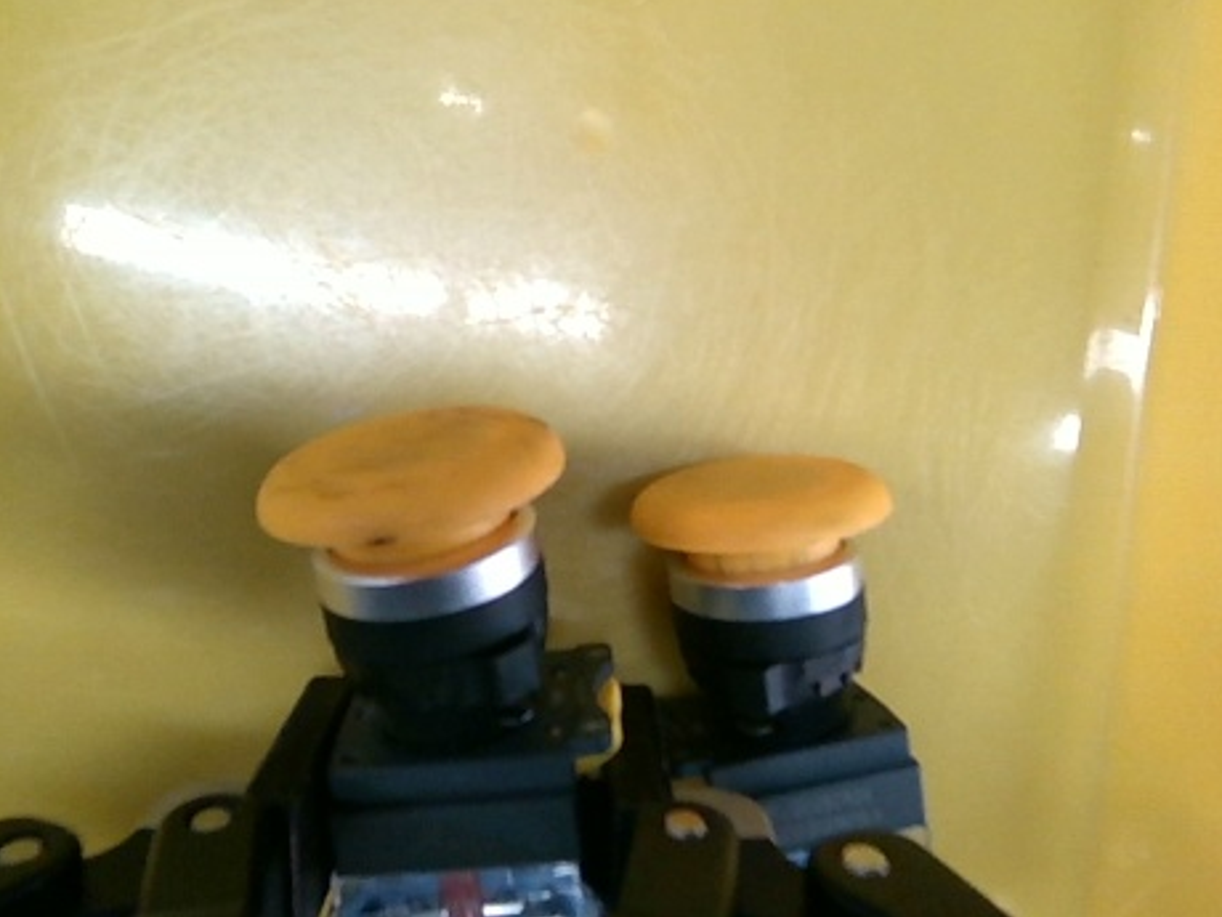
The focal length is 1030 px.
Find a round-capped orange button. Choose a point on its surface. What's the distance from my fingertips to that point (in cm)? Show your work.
Where the fingertips would meet: at (483, 745), depth ≈ 16.4 cm
Round-capped orange button: at (405, 493), depth ≈ 12.7 cm
Ahead = object depth − fingertip depth = 12.7 − 16.4 = -3.7 cm
Right of the fingertips ≈ -0.7 cm
Down from the fingertips ≈ -4.5 cm
Distance = √(ahead² + right² + down²) = √((-3.7)² + (-0.7)² + (-4.5)²) = 5.9 cm
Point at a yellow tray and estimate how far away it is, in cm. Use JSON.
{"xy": [896, 99], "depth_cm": 18.2}
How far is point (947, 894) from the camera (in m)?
0.10
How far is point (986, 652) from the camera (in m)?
0.18
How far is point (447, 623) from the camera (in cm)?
12.5
